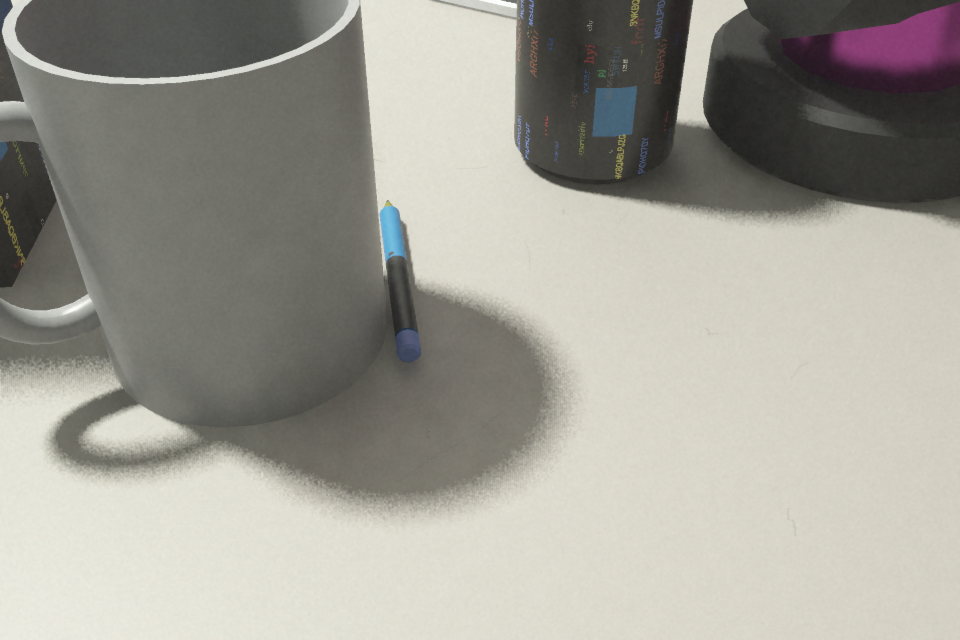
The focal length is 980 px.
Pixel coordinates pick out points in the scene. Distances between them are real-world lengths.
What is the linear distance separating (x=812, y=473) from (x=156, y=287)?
0.190 meters

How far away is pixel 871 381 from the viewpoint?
0.308 m

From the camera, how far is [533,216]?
1.247 feet

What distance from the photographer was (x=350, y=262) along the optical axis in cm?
28.2

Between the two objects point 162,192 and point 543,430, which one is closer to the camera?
point 162,192

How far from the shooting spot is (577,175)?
1.278 feet

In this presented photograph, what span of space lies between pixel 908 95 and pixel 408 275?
209 millimetres

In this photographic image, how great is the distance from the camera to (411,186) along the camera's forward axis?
0.397 m

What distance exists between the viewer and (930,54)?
37.3 centimetres

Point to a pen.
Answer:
(399,285)

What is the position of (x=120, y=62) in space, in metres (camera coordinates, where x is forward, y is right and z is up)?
(0.297, -0.109, 0.078)

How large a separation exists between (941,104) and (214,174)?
11.12 inches

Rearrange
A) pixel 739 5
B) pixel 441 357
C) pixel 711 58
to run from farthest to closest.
pixel 739 5 → pixel 711 58 → pixel 441 357

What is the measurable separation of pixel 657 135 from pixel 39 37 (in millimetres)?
225

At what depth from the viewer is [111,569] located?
0.835 feet

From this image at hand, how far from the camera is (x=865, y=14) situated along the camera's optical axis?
351mm

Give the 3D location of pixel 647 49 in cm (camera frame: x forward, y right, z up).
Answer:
(35.7, 6.1, 9.9)

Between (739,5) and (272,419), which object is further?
(739,5)
